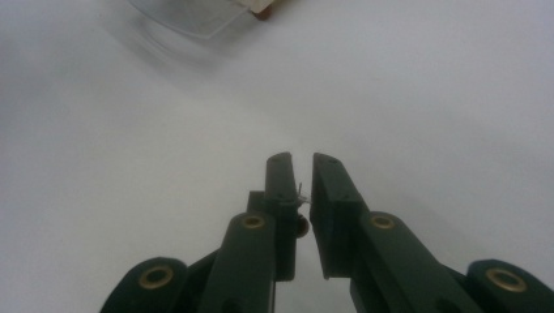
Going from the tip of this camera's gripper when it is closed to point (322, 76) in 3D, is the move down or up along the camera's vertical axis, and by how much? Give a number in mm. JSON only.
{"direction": "up", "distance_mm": 63}

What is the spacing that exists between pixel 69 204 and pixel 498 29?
309 mm

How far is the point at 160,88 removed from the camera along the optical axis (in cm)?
21.4

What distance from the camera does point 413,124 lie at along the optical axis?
17.1 cm

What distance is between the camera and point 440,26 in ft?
0.678

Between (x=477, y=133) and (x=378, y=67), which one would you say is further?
(x=378, y=67)

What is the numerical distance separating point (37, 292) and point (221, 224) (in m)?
0.103

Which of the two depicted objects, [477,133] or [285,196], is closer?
[285,196]

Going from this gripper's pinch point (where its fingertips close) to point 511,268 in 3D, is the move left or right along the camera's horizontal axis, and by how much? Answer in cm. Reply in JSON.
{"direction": "right", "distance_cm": 3.8}

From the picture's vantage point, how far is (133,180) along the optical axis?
177 mm

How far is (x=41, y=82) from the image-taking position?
0.233m

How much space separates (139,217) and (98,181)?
4.2 centimetres

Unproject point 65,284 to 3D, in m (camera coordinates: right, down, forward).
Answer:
(-0.112, 0.069, 0.150)

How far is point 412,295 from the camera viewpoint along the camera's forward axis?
0.048 metres

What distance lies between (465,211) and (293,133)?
102 mm

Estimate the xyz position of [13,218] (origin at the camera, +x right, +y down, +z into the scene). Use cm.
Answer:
(-16.2, 3.8, 17.4)

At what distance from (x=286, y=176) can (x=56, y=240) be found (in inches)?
6.19

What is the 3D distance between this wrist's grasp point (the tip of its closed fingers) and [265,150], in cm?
6.6

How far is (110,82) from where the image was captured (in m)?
0.223

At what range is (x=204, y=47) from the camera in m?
0.229

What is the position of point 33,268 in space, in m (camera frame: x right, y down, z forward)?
(-0.135, 0.062, 0.157)

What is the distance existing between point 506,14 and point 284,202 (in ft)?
0.781

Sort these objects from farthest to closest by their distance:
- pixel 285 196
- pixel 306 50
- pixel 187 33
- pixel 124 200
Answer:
pixel 187 33
pixel 306 50
pixel 124 200
pixel 285 196

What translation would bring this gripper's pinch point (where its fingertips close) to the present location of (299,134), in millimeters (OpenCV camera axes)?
(6, -20, 65)

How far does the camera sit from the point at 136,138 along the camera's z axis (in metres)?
0.193

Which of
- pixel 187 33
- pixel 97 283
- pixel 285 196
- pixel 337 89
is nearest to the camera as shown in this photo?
pixel 285 196

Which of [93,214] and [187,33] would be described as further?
[187,33]
